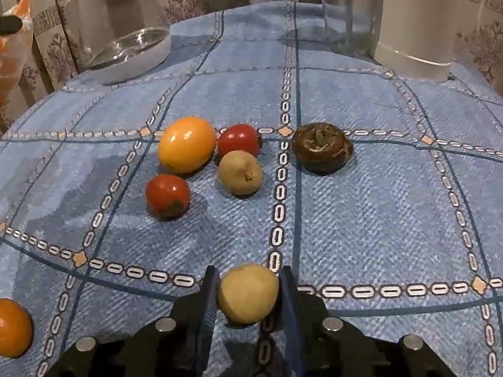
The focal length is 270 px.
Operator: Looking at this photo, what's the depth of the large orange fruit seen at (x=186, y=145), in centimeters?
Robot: I'd say 17.3 centimeters.
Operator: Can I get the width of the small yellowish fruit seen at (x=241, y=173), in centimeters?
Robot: Approximately 2.7 centimeters.
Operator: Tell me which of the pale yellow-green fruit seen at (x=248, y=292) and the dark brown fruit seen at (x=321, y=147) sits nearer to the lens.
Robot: Should be the pale yellow-green fruit.
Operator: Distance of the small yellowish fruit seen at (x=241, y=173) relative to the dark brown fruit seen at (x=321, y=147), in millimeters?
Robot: They're about 56 millimeters apart.
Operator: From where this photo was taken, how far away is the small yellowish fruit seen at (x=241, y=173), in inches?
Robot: Close to 6.3 inches.
